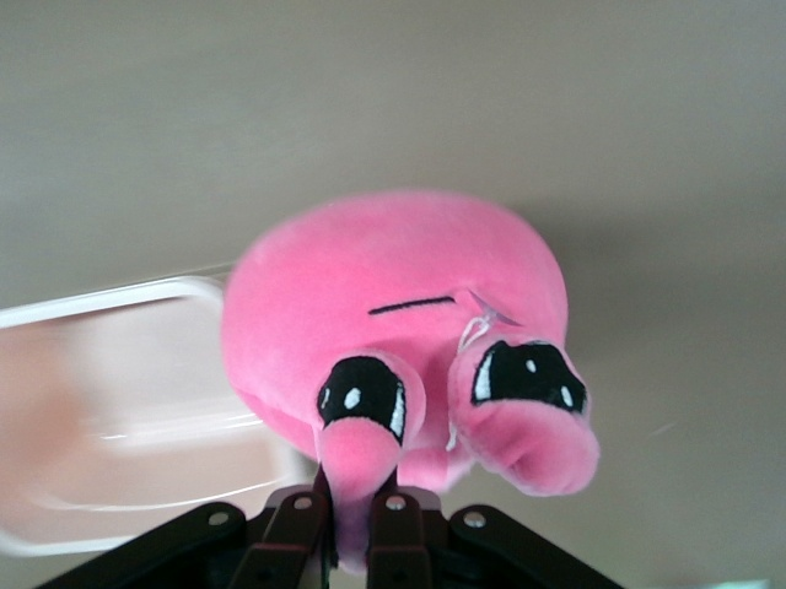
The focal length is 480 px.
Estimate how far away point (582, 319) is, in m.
0.486
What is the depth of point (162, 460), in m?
0.516
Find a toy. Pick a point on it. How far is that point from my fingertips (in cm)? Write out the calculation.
Where the fingertips would meet: at (364, 469), depth ≈ 16.4 cm
Toy: at (394, 328), depth ≈ 21.0 cm
Ahead = object depth - fingertip depth = 21.0 - 16.4 = 4.6 cm
Right of the fingertips ≈ 1.0 cm
Down from the fingertips ≈ -4.6 cm
Total distance = √(ahead² + right² + down²) = √(4.6² + 1.0² + (-4.6)²) = 6.6 cm
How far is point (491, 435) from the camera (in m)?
0.195
